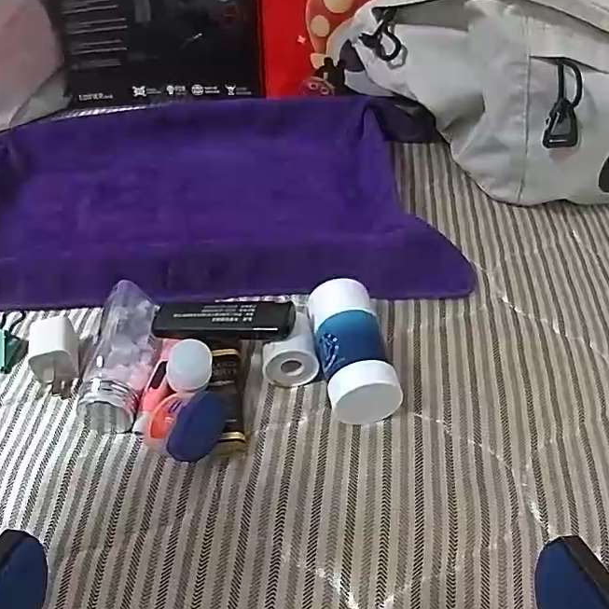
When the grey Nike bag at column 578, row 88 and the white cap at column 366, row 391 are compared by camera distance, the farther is the grey Nike bag.
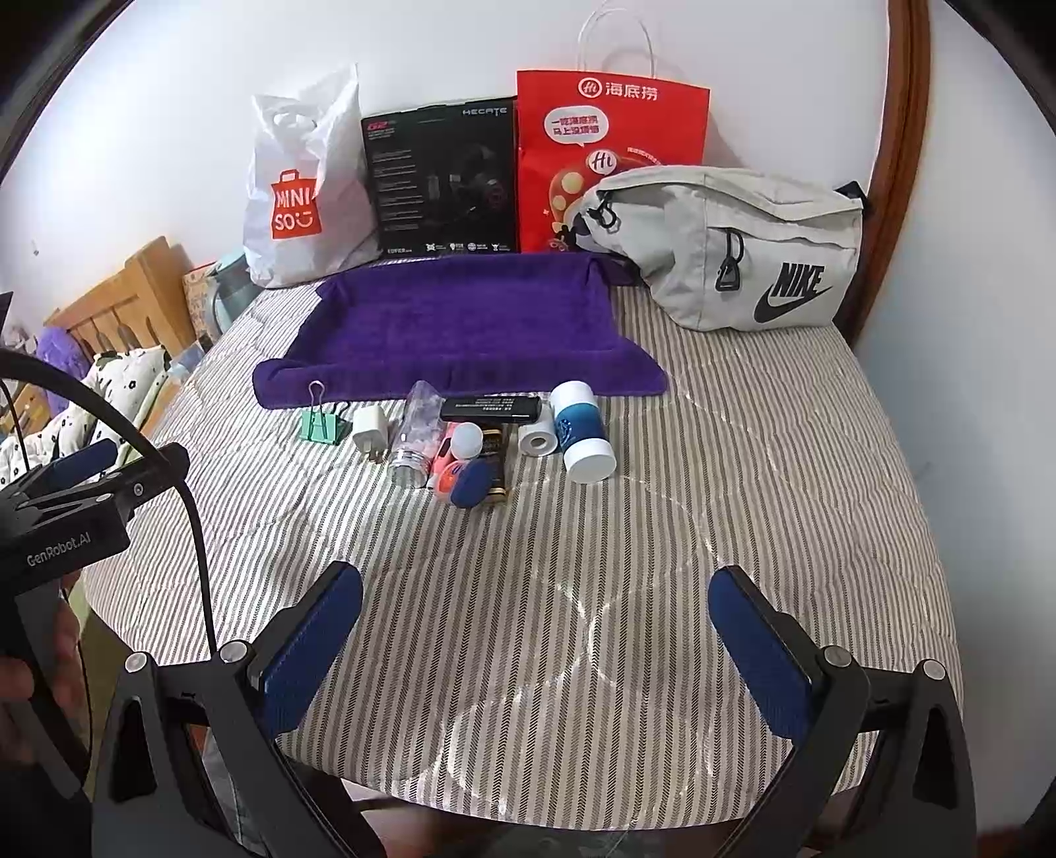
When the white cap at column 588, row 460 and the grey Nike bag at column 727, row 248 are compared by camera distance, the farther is the grey Nike bag.
